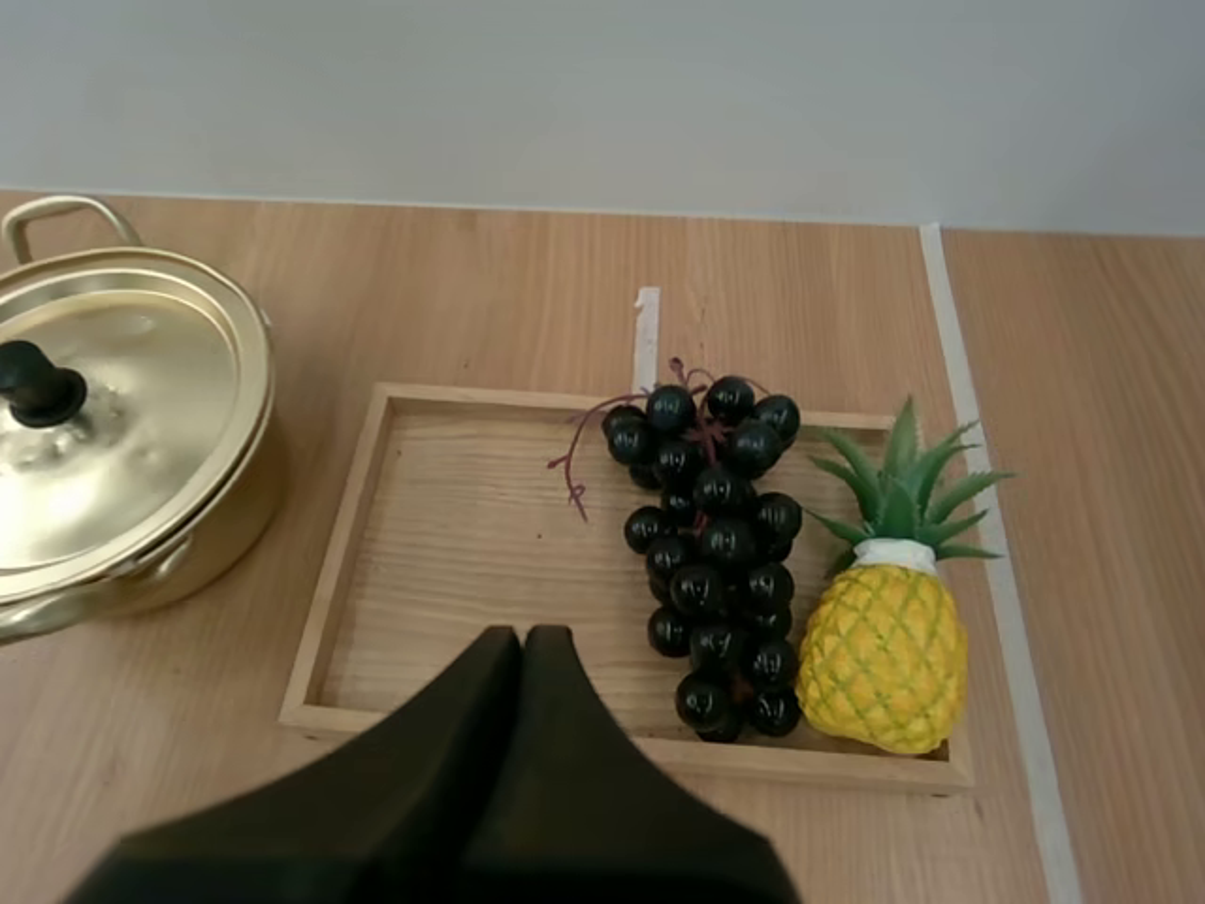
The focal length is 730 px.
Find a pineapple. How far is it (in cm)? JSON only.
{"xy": [880, 682], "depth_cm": 24.3}
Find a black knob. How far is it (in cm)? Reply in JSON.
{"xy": [44, 394], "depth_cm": 27.5}
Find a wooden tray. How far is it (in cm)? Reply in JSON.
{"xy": [458, 537], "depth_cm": 33.1}
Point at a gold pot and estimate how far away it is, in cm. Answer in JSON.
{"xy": [140, 443], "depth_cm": 28.1}
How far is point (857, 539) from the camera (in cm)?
28.1
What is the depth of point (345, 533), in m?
0.316
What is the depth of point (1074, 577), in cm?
32.5
